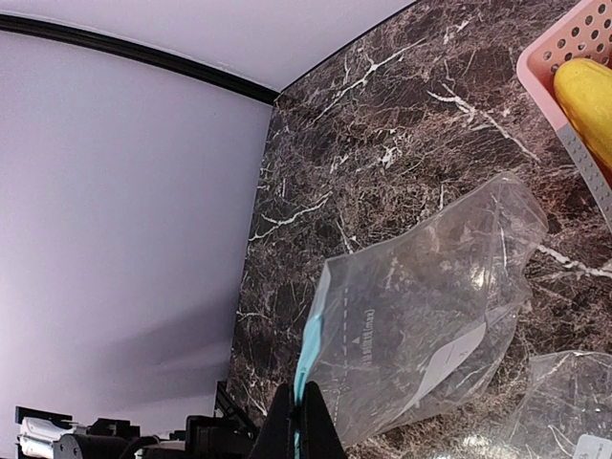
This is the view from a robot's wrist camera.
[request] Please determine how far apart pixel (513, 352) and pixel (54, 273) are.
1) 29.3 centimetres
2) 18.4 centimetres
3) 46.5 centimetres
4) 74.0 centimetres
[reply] 4
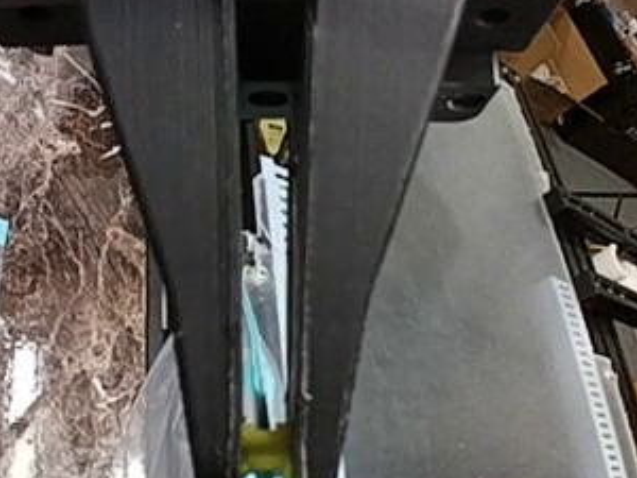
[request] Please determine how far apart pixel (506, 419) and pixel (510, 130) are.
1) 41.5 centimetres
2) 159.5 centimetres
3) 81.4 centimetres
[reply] 1
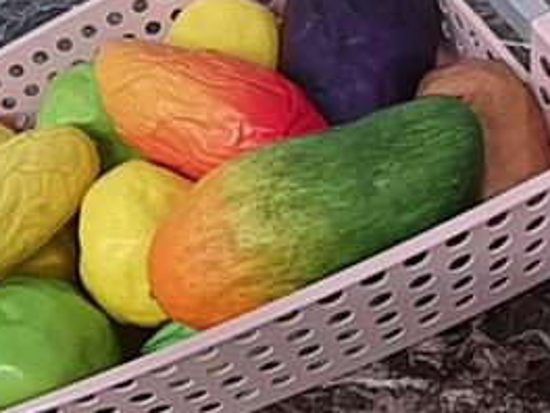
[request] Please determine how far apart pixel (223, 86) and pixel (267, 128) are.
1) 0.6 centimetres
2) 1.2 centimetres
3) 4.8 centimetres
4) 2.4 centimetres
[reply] 4
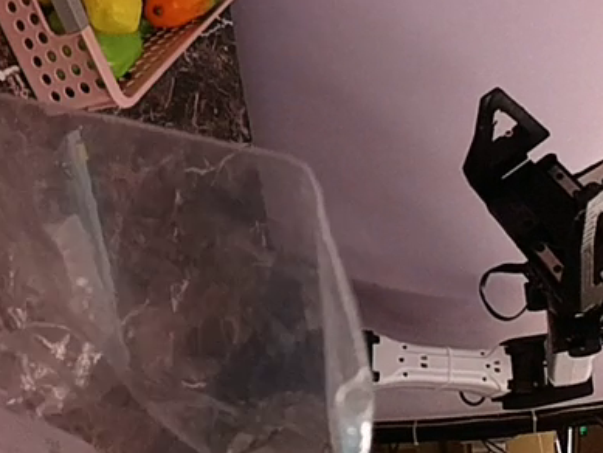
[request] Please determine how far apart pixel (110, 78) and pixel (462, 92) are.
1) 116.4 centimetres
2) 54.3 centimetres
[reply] 2
